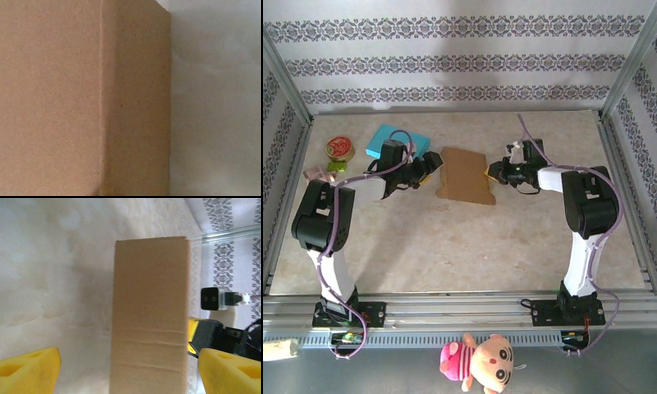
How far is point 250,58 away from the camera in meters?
0.102

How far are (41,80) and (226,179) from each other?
3.06 inches

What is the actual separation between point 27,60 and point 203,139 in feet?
0.247

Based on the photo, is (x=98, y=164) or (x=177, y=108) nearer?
(x=98, y=164)

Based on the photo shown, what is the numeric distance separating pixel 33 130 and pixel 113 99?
0.037 metres

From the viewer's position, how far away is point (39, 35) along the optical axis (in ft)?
0.335

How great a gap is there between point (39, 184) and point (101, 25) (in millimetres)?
62

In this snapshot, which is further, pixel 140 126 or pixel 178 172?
pixel 178 172

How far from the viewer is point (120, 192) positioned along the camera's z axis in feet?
0.301

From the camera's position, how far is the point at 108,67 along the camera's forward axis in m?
0.089

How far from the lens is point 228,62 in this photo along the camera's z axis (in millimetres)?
108

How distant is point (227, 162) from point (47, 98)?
0.070 meters

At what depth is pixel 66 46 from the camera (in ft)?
0.317

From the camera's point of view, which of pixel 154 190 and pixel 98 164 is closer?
pixel 98 164

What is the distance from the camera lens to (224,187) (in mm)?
110

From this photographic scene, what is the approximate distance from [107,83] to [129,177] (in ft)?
0.109

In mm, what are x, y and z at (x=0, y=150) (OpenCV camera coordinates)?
(-53, 21, 112)

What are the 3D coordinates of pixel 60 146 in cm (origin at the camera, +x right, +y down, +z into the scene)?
(-2.4, 1.7, 9.8)

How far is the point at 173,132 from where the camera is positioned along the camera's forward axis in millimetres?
129

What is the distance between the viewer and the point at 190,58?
0.122m

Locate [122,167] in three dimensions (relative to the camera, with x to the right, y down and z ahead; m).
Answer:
(-0.003, 0.023, 0.093)
